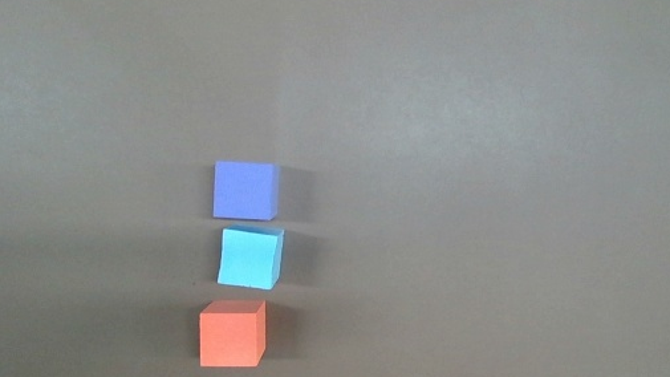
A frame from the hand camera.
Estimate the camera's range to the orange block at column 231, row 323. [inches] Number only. 22.2
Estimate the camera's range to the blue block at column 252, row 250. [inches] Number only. 21.9
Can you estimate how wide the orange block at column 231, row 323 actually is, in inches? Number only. 2.7
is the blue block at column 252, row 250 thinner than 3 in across Yes
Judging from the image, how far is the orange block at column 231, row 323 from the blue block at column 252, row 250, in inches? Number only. 3.3
